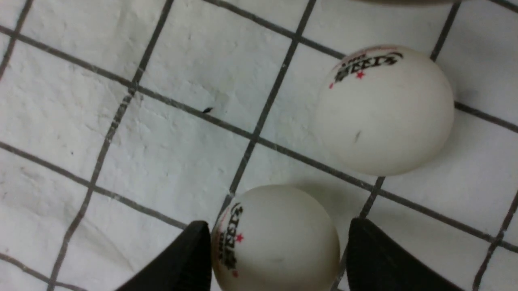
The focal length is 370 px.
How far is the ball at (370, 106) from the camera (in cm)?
10.3
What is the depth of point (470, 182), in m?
0.13
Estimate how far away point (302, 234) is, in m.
0.10
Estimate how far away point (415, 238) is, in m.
0.14
